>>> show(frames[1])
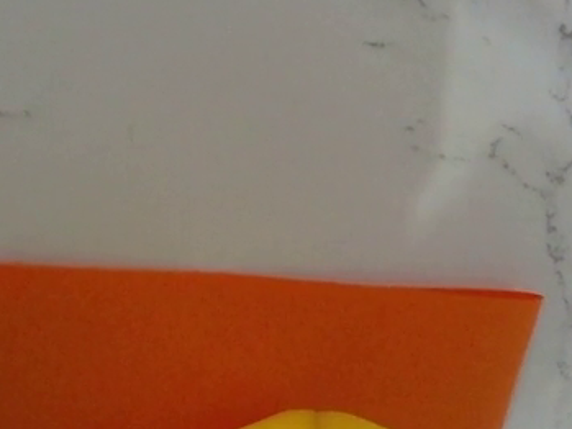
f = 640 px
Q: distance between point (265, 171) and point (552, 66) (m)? 0.058 m.
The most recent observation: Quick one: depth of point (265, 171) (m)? 0.080 m.
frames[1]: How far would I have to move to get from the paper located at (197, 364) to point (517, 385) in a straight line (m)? 0.074 m.
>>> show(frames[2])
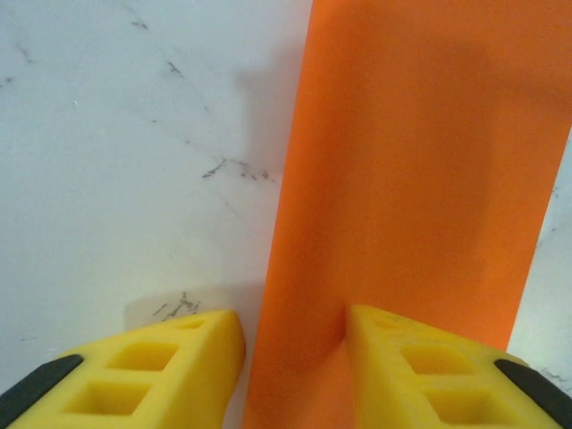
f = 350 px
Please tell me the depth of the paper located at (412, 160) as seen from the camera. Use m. 0.091 m.
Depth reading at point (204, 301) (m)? 0.086 m.
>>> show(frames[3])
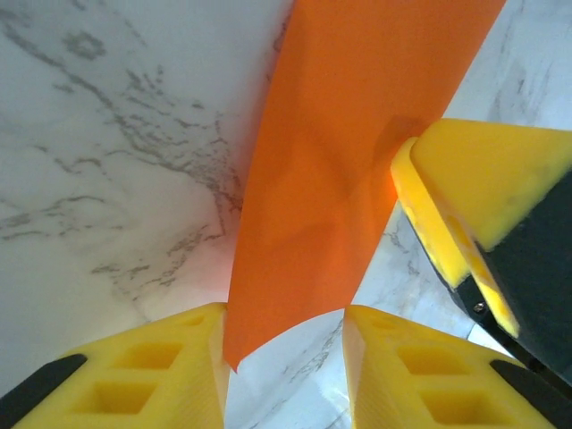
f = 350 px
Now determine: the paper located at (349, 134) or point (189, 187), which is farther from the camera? The paper located at (349, 134).
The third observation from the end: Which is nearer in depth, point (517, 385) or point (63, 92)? Point (63, 92).
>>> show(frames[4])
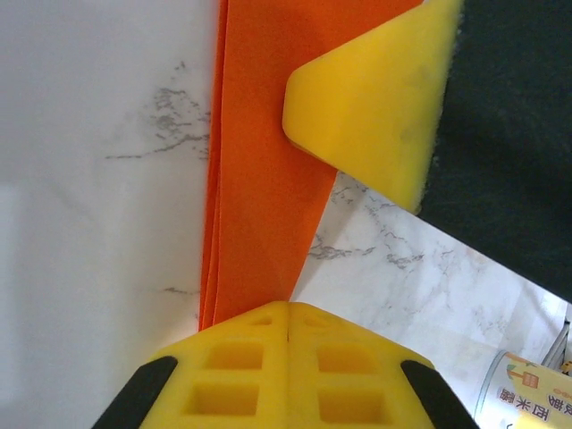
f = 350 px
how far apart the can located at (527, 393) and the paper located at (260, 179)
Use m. 0.259 m.
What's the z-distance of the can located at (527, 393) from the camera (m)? 0.232 m.
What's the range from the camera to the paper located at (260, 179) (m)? 0.084 m.
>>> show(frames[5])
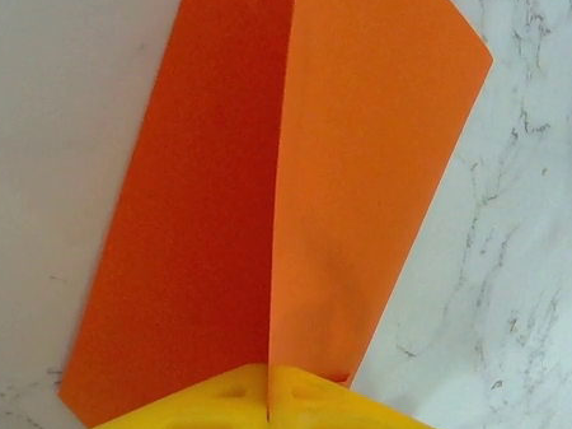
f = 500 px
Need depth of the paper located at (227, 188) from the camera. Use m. 0.097 m.
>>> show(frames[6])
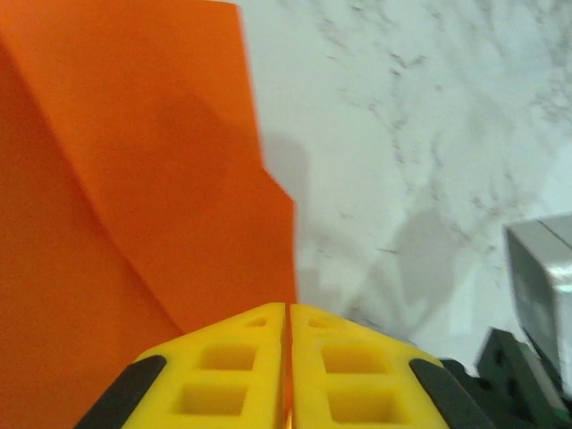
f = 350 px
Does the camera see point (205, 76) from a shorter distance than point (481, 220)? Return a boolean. True
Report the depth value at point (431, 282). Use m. 0.202 m.
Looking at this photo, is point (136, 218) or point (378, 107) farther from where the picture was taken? Point (378, 107).
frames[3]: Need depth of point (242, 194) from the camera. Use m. 0.094 m.
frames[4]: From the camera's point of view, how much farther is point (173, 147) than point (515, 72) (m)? 0.024 m.
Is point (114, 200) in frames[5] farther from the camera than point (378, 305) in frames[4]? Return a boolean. False
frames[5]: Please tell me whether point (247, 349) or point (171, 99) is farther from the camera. Point (247, 349).
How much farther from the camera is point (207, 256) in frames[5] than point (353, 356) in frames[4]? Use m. 0.028 m.
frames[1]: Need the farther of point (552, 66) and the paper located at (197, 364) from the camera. Point (552, 66).
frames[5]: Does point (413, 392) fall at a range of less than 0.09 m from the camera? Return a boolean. False
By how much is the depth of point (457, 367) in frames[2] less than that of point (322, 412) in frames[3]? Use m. 0.147 m.
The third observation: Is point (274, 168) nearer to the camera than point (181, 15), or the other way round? Point (181, 15).
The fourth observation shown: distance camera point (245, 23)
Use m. 0.073 m.
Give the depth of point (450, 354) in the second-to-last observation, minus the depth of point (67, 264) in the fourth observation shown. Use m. 0.154 m.
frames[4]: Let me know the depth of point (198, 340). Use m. 0.070 m.
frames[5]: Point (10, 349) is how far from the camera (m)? 0.082 m.
